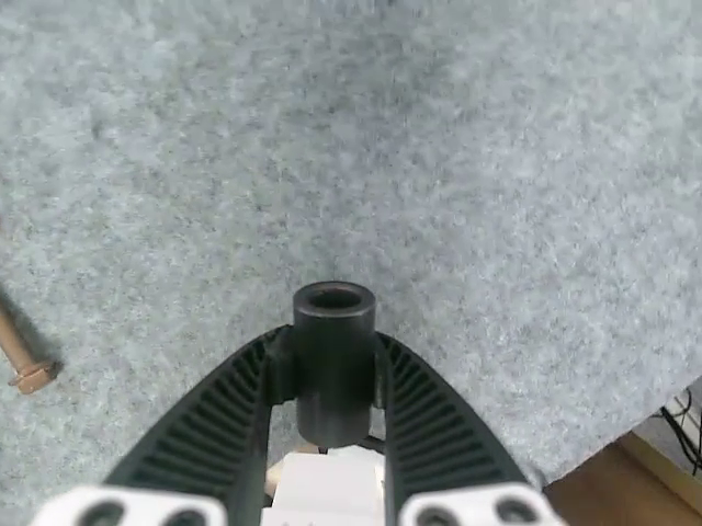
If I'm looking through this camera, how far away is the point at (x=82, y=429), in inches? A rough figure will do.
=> ~10 in.
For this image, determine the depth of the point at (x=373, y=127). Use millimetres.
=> ~231 mm.
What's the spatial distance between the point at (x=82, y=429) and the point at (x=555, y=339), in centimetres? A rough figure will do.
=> ~24 cm.
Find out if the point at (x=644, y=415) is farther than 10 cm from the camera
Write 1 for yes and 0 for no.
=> 1
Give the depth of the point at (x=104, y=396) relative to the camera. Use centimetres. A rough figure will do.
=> ~24 cm.
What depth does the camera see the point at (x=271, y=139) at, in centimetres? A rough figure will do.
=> ~23 cm.
